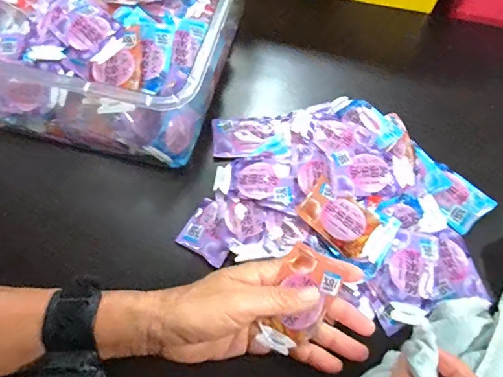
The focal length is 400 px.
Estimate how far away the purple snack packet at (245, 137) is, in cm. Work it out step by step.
Edge pixels: (212, 139), (289, 135)
True size ≈ 7.9 cm
Apparent size = √((289 − 212)² + (139 − 135)²) = 77 px
Distance = focal length × true size / apparent size = 400 × 7.9 / 77 = 41.0 cm
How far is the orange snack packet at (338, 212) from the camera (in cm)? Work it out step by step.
Edge pixels: (306, 194), (367, 241)
True size ≈ 6.7 cm
Apparent size = √((367 − 306)² + (241 − 194)²) = 77 px
Distance = focal length × true size / apparent size = 400 × 6.7 / 77 = 34.8 cm
